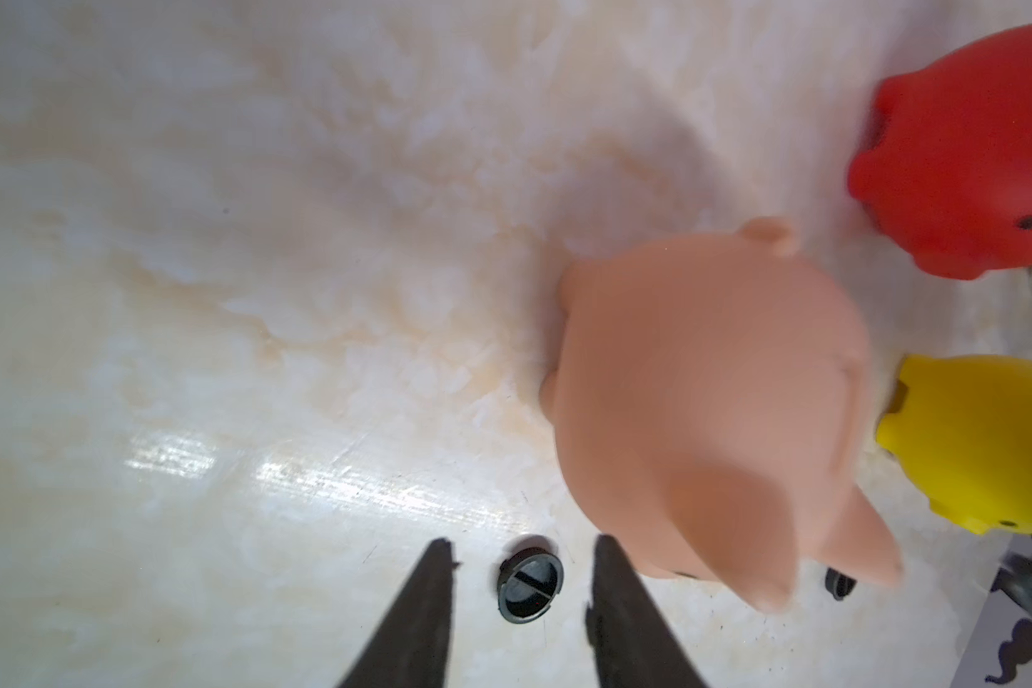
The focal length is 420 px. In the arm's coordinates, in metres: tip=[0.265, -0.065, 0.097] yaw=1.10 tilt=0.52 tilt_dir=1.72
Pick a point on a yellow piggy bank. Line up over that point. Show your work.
Yellow piggy bank: at (994, 427)
Going straight down, the gripper lands at: (427, 423)
Error right in the image ≈ 0.355 m
Error up in the image ≈ -0.044 m
Image right, in the arm's axes = (cos(yaw), sin(yaw)) = (cos(1.10), sin(1.10)) = (0.454, 0.891)
Image up, in the arm's axes = (-sin(yaw), cos(yaw)) = (-0.891, 0.454)
Move = error right · image right + error up · image up = 0.355 · (0.454, 0.891) + (-0.044) · (-0.891, 0.454) = (0.200, 0.296) m
Goal = tip + move = (0.265, -0.065) + (0.200, 0.296) = (0.465, 0.231) m
Distance to move = √(0.200² + 0.296²) = 0.357 m
Lined up before moving (within 0.02 m)? 0.357 ≥ 0.02, so no
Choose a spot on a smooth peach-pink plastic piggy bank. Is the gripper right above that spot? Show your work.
Smooth peach-pink plastic piggy bank: at (706, 396)
Going straight down, the gripper lands at: (427, 423)
Error right in the image ≈ 0.056 m
Error up in the image ≈ 0.029 m
Image right, in the arm's axes = (cos(yaw), sin(yaw)) = (cos(1.10), sin(1.10)) = (0.454, 0.891)
Image up, in the arm's axes = (-sin(yaw), cos(yaw)) = (-0.891, 0.454)
Move = error right · image right + error up · image up = 0.056 · (0.454, 0.891) + 0.029 · (-0.891, 0.454) = (0.000, 0.063) m
Goal = tip + move = (0.265, -0.065) + (0.000, 0.063) = (0.265, -0.002) m
Distance to move = √(0.000² + 0.063²) = 0.063 m
Lined up (within 0.02 m)? 0.063 ≥ 0.02, so no
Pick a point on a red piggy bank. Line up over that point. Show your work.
Red piggy bank: at (981, 177)
Going straight down, the gripper lands at: (427, 423)
Error right in the image ≈ 0.255 m
Error up in the image ≈ 0.096 m
Image right, in the arm's axes = (cos(yaw), sin(yaw)) = (cos(1.10), sin(1.10)) = (0.454, 0.891)
Image up, in the arm's axes = (-sin(yaw), cos(yaw)) = (-0.891, 0.454)
Move = error right · image right + error up · image up = 0.255 · (0.454, 0.891) + 0.096 · (-0.891, 0.454) = (0.030, 0.271) m
Goal = tip + move = (0.265, -0.065) + (0.030, 0.271) = (0.295, 0.206) m
Distance to move = √(0.030² + 0.271²) = 0.273 m
Lined up before moving (within 0.02 m)? 0.273 ≥ 0.02, so no
